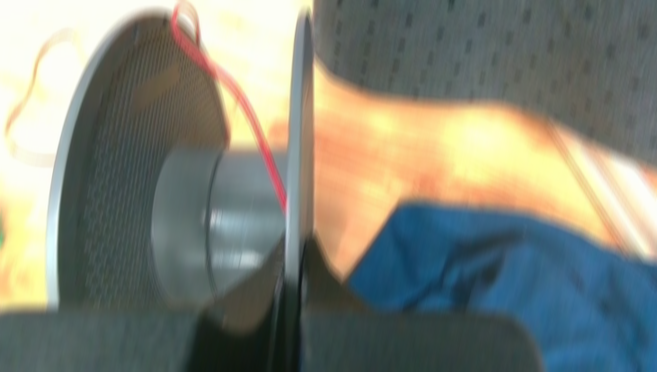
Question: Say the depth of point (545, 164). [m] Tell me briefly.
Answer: About 0.323 metres from the camera.

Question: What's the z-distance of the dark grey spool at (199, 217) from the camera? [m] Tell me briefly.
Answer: It's about 0.157 metres away.

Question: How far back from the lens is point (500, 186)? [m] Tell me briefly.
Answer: Close to 0.319 metres.

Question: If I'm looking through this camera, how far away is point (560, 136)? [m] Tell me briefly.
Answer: Roughly 0.318 metres.

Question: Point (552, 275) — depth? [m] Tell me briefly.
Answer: Depth: 0.239 metres.

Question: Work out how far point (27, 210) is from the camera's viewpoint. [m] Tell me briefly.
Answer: About 0.321 metres.

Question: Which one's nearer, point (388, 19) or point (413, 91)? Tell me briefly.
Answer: Point (388, 19) is the nearer one.

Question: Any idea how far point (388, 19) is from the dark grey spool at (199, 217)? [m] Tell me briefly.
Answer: The distance is about 0.150 metres.

